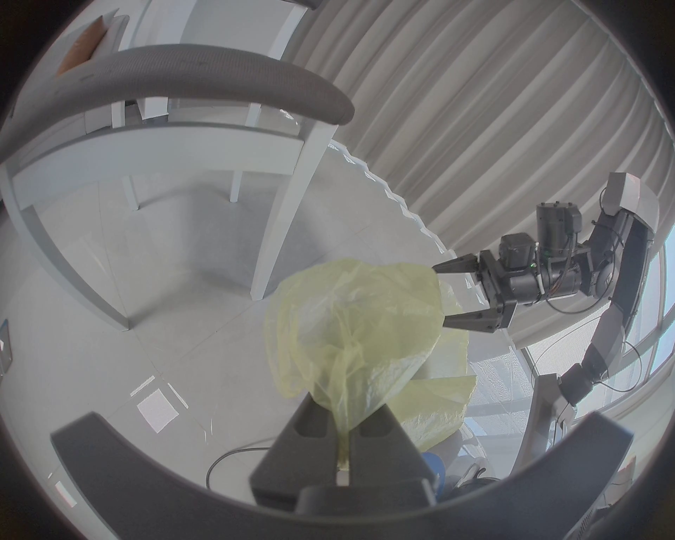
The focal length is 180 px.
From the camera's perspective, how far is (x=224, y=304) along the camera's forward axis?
390 millimetres

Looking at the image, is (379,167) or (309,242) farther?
(379,167)

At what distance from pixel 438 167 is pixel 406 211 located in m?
0.388

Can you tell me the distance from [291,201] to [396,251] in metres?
0.750

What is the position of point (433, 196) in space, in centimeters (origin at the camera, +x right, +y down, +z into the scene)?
(67.0, -51.1, 113.1)

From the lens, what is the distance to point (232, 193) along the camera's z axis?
0.527 metres

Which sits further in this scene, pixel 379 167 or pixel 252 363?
pixel 379 167

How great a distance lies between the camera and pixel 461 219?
1.075 metres

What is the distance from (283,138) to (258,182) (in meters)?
0.646

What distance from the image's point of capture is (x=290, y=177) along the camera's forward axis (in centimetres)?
18.7

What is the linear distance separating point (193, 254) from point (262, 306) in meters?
0.237

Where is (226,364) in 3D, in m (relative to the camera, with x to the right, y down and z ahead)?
(-0.239, 0.203, 0.327)

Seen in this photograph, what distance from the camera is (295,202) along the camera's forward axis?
22.1 centimetres

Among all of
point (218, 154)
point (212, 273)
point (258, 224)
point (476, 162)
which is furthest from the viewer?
point (476, 162)

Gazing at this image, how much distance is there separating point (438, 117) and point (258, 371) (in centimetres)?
157.2

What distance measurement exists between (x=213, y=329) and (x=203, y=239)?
10.20 inches

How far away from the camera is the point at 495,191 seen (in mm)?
855

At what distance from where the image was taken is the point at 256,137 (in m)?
0.124

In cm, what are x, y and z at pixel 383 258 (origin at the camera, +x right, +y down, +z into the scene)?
(20.5, -5.0, 79.3)

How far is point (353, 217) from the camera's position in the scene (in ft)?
2.807

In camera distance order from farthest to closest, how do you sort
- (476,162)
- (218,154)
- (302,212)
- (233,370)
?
(476,162) → (302,212) → (233,370) → (218,154)

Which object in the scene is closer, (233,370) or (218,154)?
(218,154)

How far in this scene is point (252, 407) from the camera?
30.4 cm
